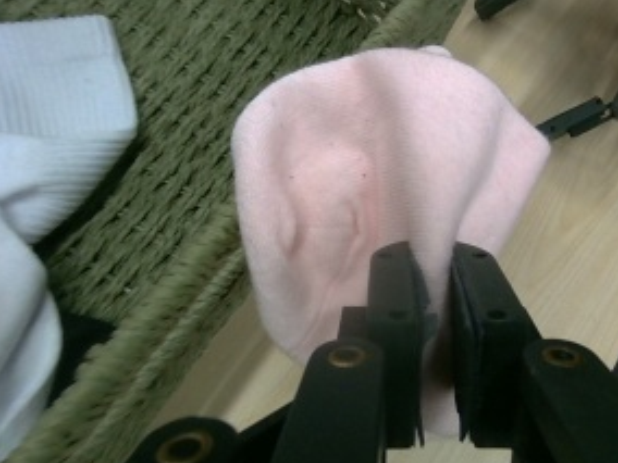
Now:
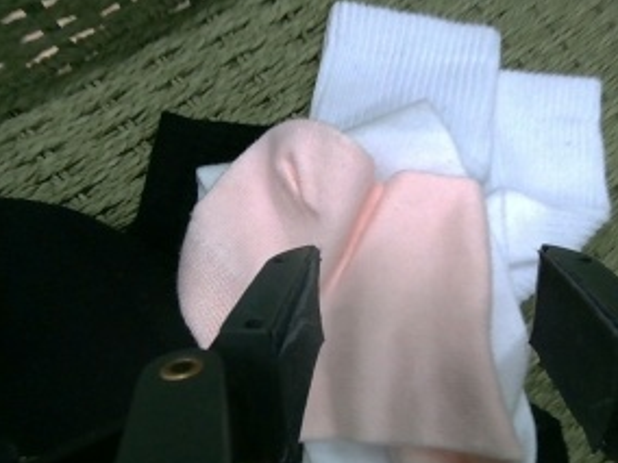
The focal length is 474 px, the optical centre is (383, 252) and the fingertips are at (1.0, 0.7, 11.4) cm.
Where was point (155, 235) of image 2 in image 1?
out of view
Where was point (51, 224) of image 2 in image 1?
out of view
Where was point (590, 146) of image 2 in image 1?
[113, 78]
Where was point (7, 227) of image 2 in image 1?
out of view
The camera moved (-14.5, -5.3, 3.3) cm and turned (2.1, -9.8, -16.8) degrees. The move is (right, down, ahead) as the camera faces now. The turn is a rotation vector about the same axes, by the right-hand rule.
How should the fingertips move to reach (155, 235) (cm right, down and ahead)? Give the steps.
In image 1: out of view, so can't triangulate
Estimated depth ≈ 16.2 cm
Right of the camera = (x - centre x) × depth / focal length = (155 - 383) × 16.2 / 474 = -7.8 cm
Down from the camera = (y - centre y) × depth / focal length = (235 - 252) × 16.2 / 474 = -0.6 cm
Offset = (right, down, depth) - fingertips = (-7.8, -0.6, 16.2) - (1.0, 0.7, 11.4) = (-8.8, -1.3, 4.8) cm
Would the fingertips close on that exact spot? no
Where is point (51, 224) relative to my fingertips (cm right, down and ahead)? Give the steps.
In image 1: out of view, so can't triangulate
Estimated depth ≈ 14.7 cm
Right of the camera = (x - centre x) × depth / focal length = (51 - 383) × 14.7 / 474 = -10.3 cm
Down from the camera = (y - centre y) × depth / focal length = (224 - 252) × 14.7 / 474 = -0.9 cm
Offset = (right, down, depth) - fingertips = (-10.3, -0.9, 14.7) - (1.0, 0.7, 11.4) = (-11.3, -1.6, 3.3) cm
Would the fingertips close on that exact spot? no
